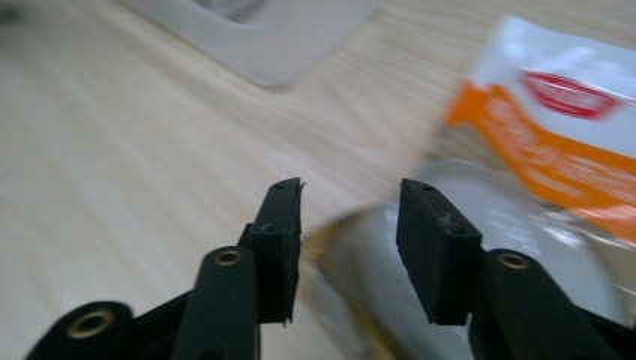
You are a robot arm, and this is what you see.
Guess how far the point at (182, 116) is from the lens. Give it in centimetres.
21.0

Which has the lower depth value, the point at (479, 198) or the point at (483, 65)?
point at (479, 198)

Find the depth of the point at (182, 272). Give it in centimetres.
15.6

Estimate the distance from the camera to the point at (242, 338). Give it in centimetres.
4.7

